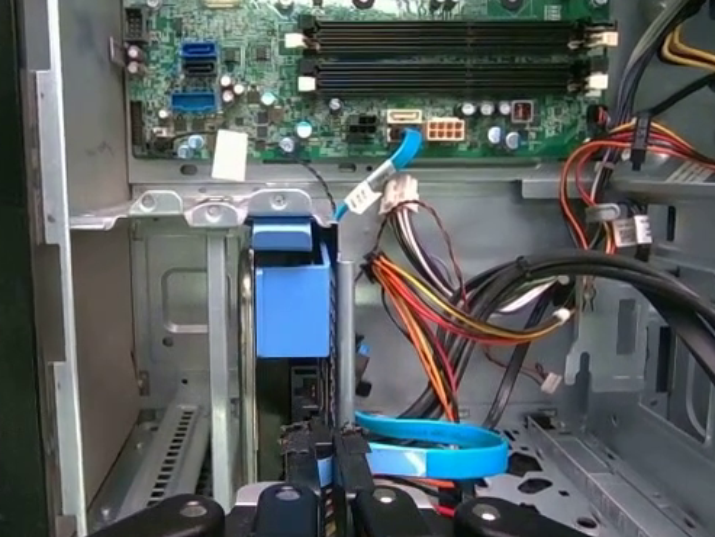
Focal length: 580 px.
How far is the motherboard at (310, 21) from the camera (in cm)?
29.5
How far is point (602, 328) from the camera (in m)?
0.27
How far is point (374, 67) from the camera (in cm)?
29.0
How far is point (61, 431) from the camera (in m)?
0.16
